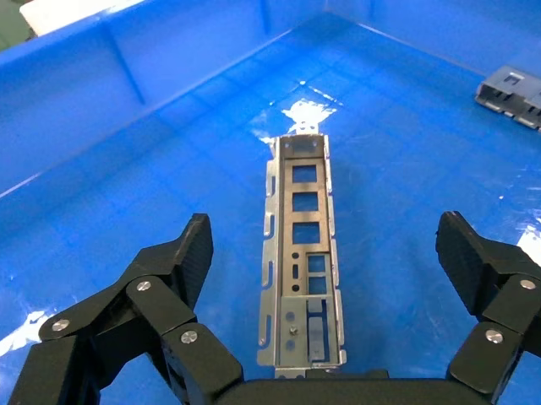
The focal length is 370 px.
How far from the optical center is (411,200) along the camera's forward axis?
20.6 cm

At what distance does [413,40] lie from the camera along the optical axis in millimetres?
286

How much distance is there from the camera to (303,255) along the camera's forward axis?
0.181m

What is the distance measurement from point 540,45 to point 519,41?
1.3 centimetres

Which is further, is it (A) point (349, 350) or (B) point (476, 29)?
(B) point (476, 29)

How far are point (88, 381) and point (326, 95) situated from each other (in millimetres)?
225

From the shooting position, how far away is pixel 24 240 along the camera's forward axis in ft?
0.713

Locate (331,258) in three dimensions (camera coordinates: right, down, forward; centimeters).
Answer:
(3.0, 2.7, 17.7)

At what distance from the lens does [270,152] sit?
0.778ft

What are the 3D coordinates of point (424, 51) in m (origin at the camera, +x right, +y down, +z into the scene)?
(0.123, -0.121, 0.284)

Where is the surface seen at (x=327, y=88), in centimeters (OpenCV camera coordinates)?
(4.2, -8.4, 26.9)

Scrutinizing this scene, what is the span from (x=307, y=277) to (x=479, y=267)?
8.0 cm

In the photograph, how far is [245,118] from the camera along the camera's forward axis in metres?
0.259

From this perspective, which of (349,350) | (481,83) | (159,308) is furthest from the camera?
(481,83)

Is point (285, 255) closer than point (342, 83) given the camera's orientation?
Yes

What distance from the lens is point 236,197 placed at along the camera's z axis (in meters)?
0.219

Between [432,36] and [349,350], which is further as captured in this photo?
[432,36]

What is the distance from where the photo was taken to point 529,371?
0.486ft

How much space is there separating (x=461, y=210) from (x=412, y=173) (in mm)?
36

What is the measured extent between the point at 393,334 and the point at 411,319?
0.012 meters

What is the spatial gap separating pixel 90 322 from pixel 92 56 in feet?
0.622

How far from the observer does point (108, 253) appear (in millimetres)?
206

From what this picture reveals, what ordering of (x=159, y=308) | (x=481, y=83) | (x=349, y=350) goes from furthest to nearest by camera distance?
1. (x=481, y=83)
2. (x=349, y=350)
3. (x=159, y=308)
